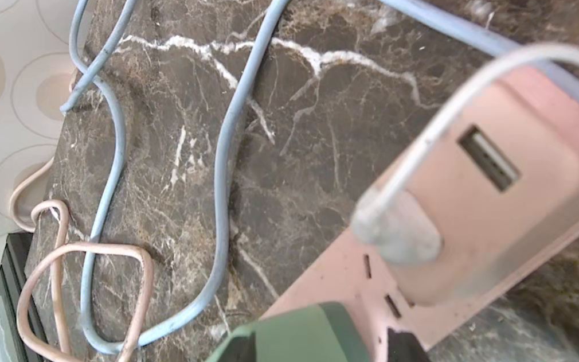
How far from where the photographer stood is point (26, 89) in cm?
46.8

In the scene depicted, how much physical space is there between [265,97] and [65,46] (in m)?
0.371

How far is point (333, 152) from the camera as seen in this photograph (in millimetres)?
183

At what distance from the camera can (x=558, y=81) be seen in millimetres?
117

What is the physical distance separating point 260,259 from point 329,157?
0.220ft

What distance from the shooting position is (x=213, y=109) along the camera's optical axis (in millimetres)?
250

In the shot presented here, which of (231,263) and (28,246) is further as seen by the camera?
(28,246)

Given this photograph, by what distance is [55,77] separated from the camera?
47.9 centimetres

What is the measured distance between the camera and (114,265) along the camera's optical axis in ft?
1.087

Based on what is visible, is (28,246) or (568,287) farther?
(28,246)

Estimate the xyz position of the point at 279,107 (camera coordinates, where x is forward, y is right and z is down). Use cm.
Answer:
(20.9, -0.5, -3.8)

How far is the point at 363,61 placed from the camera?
0.172 meters

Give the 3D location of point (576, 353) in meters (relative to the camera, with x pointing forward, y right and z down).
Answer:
(0.116, 0.088, 0.049)

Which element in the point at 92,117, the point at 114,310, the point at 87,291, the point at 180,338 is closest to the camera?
the point at 180,338

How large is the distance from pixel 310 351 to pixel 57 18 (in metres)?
0.482

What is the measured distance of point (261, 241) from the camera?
21.4 centimetres

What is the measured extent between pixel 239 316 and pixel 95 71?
8.87 inches

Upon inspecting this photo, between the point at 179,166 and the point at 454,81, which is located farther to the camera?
the point at 179,166

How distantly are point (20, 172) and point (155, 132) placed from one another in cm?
30.9

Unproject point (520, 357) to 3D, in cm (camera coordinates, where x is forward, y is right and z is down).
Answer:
(12.7, 7.7, 5.4)

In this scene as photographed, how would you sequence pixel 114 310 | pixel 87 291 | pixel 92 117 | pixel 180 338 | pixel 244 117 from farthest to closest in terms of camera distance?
pixel 92 117
pixel 87 291
pixel 114 310
pixel 180 338
pixel 244 117

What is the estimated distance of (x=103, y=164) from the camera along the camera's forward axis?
1.181ft
